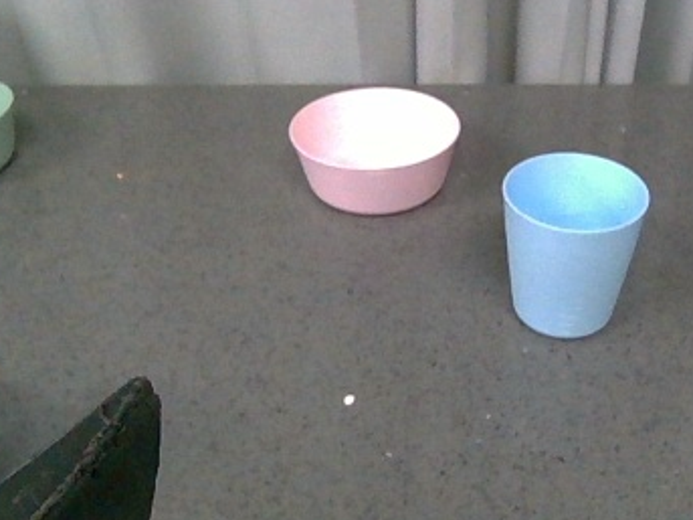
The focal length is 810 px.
less depth (the spot at pixel [209, 290] vs the spot at pixel [93, 104]): spot at pixel [209, 290]
distance from camera to the spot at pixel [661, 500] (millimetres): 359
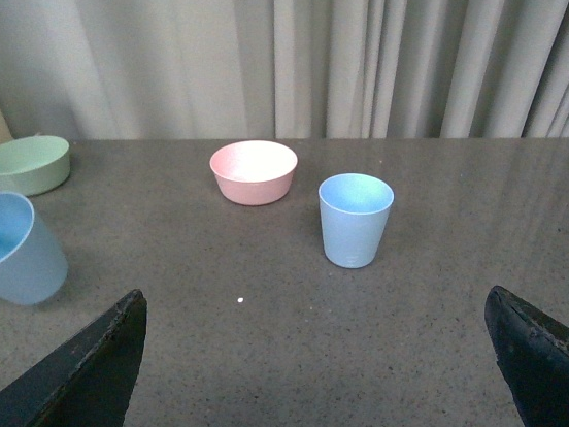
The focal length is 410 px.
less depth (the spot at pixel [5, 73] vs the spot at pixel [169, 345]): spot at pixel [169, 345]
distance from camera to the spot at pixel [394, 69] (millimetres): 658
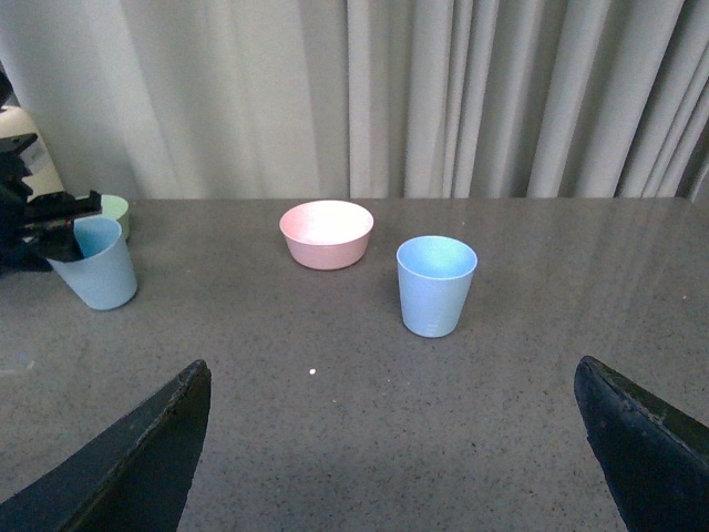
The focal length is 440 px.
less depth (the spot at pixel [633, 202] vs the spot at pixel [343, 377]): spot at pixel [343, 377]
distance from camera to the spot at pixel [250, 247] (millimetres): 624
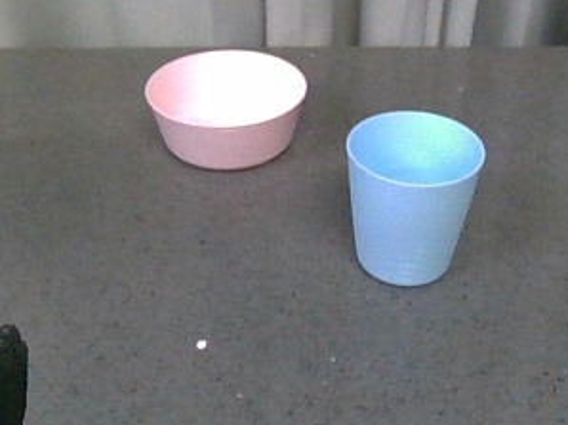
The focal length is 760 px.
less depth (the spot at pixel [101, 222] vs the spot at pixel [33, 61]): spot at pixel [101, 222]
distance from camera to the spot at pixel [424, 364] (millimetres): 412
